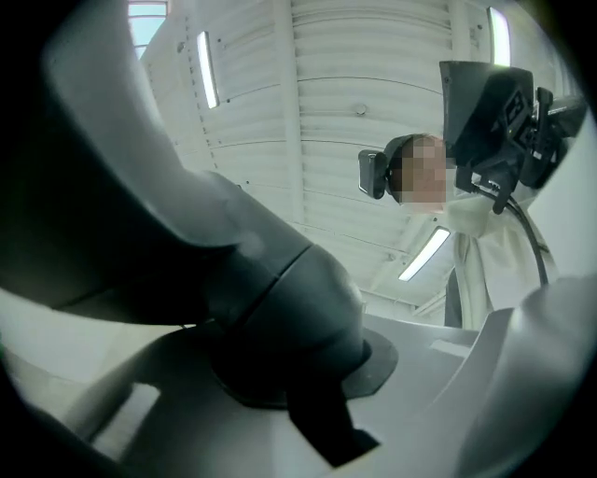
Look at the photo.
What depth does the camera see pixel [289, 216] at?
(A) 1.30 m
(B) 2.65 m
B
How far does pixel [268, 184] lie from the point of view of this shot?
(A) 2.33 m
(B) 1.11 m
A
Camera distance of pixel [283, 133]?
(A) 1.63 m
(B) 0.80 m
A
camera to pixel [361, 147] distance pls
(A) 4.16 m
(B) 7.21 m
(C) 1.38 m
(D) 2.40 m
C
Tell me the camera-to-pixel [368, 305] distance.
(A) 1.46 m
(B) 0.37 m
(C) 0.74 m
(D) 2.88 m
D
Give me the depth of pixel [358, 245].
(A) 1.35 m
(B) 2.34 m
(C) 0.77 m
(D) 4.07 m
B
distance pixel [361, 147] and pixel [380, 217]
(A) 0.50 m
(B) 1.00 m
B
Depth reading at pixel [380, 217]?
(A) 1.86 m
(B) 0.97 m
A
